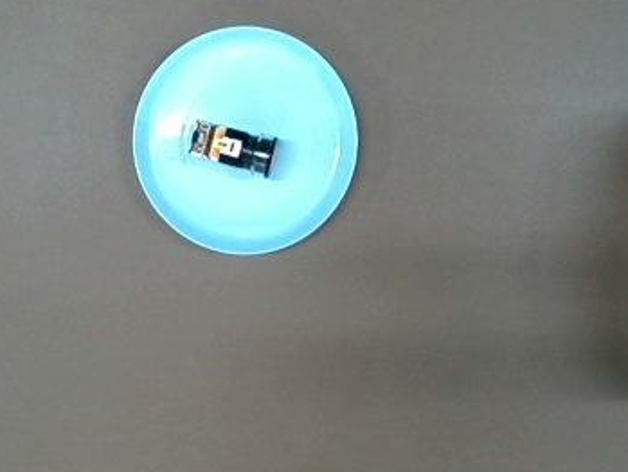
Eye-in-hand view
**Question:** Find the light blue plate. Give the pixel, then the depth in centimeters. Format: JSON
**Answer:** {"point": [296, 208], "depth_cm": 59.6}

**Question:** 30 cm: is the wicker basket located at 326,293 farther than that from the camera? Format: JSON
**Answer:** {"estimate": null}

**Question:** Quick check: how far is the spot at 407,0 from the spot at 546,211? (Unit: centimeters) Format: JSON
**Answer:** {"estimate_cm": 21.4}

